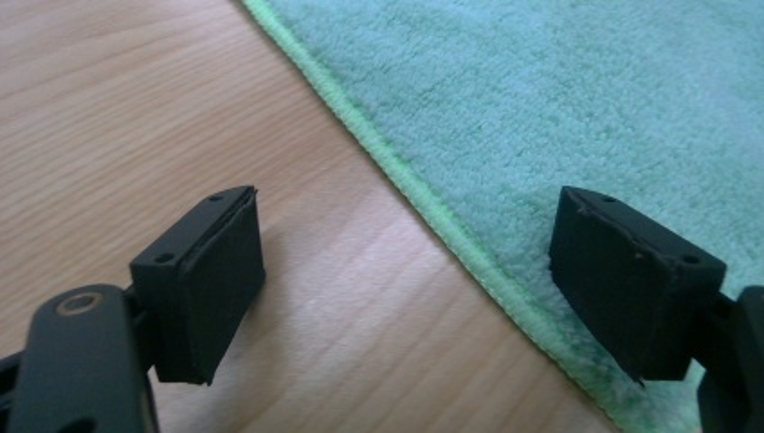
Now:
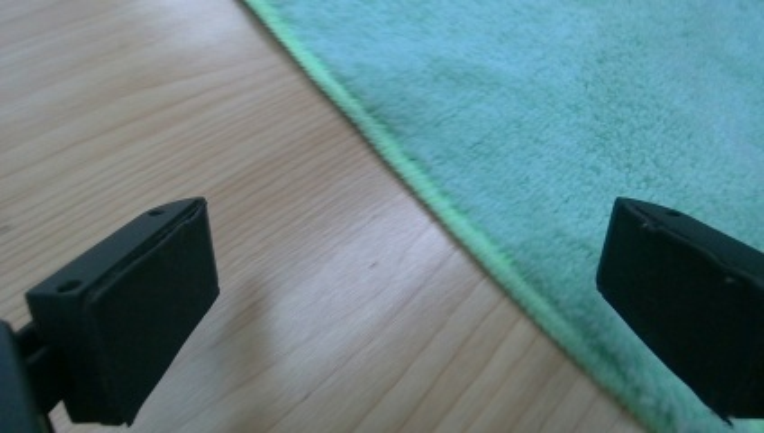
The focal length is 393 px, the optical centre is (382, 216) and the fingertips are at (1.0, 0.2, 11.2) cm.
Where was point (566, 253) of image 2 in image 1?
[510, 209]
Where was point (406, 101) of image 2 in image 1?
[353, 45]
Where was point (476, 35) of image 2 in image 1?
out of view
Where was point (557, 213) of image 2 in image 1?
[507, 167]
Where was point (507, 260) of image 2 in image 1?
[448, 212]
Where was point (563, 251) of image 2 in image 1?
[507, 207]
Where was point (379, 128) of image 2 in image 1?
[323, 73]
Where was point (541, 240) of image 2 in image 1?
[485, 195]
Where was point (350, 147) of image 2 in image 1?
[302, 98]
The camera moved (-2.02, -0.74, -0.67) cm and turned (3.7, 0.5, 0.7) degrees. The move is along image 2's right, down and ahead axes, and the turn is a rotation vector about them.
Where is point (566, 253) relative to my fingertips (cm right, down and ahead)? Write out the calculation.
Same point in image 1: (510, 209)
Lens distortion: small
Without the rotation = (510, 209) rotated by (-3.7, -0.5, -0.7) degrees = (506, 233)
Parallax in x = 506 - 566 = -60 px
Pixels from centre = 506 - 382 = 124 px
Depth = (focal length * move right - pixels from centre * move ahead) / parallax = (393 * (-2.02) - 124 * (-0.67)) / (-60) = (-793.86 - (-83.08)) / (-60) = -710.78 / (-60) = 11.8 cm
Right of the camera = (x - centre x) * depth / focal length = (566 - 382) * 11.8 / 393 = 5.5 cm
Down from the camera = (y - centre y) * depth / focal length = (253 - 216) * 11.8 / 393 = 1.1 cm
Offset = (right, down, depth) - fingertips = (5.5, 1.1, 11.8) - (1.0, 0.2, 11.2) = (4.5, 0.9, 0.6) cm
Would closing now pinch that exact spot? maybe
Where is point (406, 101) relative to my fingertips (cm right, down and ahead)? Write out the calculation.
Same point in image 1: (353, 45)
Lens distortion: small
Without the rotation = (353, 45) rotated by (-3.7, -0.5, -0.7) degrees = (348, 75)
Parallax in x = 348 - 406 = -58 px
Pixels from centre = 348 - 382 = -34 px
Depth = (focal length * move right - pixels from centre * move ahead) / parallax = (393 * (-2.02) - (-34) * (-0.67)) / (-58) = (-793.86 - 22.78) / (-58) = -816.64 / (-58) = 14.1 cm
Right of the camera = (x - centre x) * depth / focal length = (406 - 382) * 14.1 / 393 = 0.9 cm
Down from the camera = (y - centre y) * depth / focal length = (101 - 216) * 14.1 / 393 = -4.1 cm
Offset = (right, down, depth) - fingertips = (0.9, -4.1, 14.1) - (1.0, 0.2, 11.2) = (-0.1, -4.3, 2.9) cm
Would closing now pinch that exact spot? no
